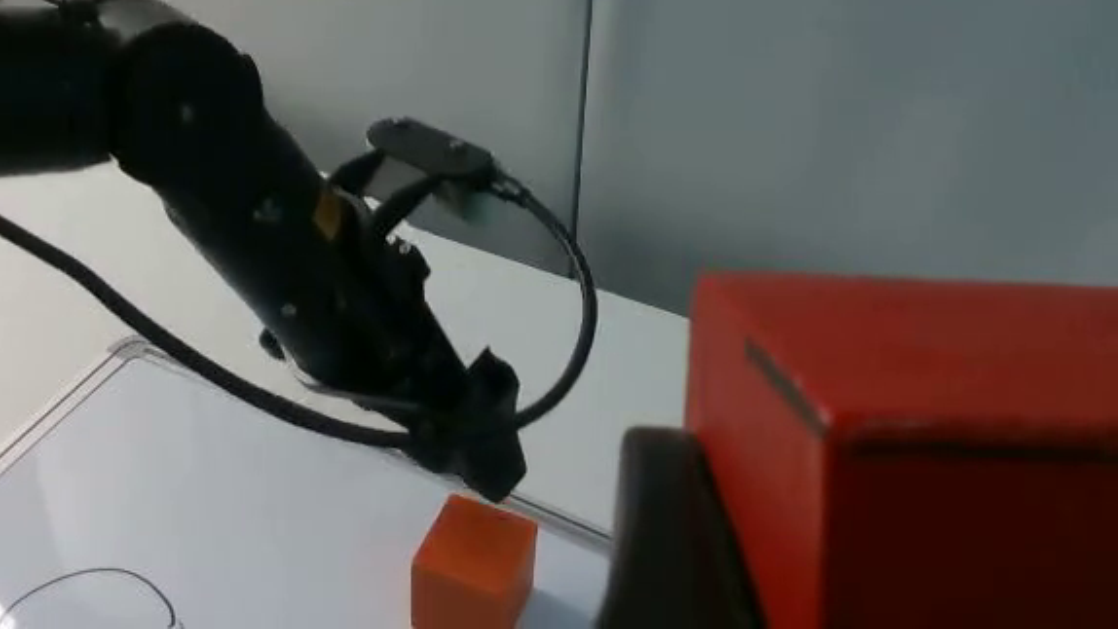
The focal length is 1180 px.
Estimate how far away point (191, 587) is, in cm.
63.3
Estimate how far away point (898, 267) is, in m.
0.797
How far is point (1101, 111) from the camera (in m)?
0.679
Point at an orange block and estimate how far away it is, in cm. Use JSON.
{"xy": [476, 555], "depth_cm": 58.8}
